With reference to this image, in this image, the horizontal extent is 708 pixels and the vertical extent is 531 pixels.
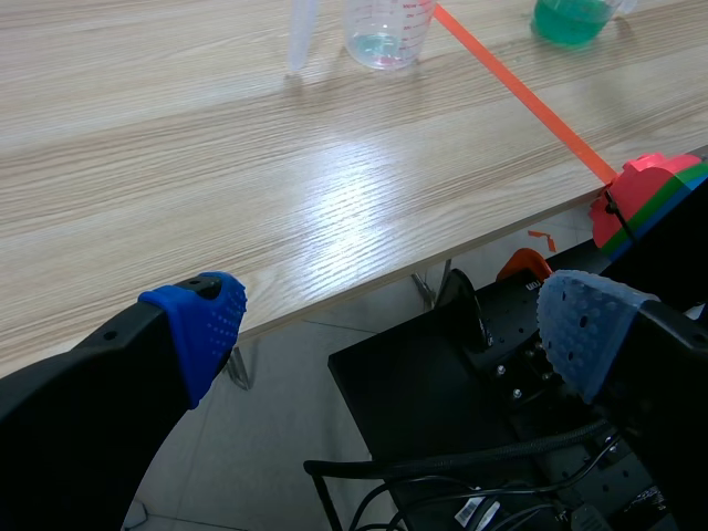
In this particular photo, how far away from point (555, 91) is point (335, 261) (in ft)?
0.968

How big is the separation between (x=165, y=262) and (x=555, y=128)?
34.4cm

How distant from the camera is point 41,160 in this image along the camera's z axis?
311 mm

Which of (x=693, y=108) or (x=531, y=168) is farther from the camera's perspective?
(x=693, y=108)

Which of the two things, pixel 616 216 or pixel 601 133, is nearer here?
pixel 616 216

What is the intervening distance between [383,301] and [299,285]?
819 millimetres

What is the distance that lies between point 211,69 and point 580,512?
0.509 meters

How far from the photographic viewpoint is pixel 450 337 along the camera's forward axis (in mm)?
518

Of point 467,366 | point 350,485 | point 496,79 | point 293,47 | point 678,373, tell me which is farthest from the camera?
point 350,485

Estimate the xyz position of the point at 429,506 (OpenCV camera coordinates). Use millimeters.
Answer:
(70, 225, 419)

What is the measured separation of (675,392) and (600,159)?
0.354 metres

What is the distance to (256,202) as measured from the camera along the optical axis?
0.311 m

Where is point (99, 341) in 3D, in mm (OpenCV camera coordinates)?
(-48, 12, 80)

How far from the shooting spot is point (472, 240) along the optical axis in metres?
0.316

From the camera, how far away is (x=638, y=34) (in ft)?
1.603

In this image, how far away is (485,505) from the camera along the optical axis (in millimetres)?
405

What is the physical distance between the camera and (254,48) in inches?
15.95

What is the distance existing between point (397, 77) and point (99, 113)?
256 millimetres

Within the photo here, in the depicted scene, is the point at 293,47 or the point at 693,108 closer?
the point at 293,47

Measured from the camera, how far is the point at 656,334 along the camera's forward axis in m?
0.081

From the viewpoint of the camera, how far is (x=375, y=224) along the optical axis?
31.2 centimetres

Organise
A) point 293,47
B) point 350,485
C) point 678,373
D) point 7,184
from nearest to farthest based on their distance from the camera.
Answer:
1. point 678,373
2. point 7,184
3. point 293,47
4. point 350,485

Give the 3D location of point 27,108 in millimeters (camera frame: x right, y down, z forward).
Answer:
(-258, -129, 336)
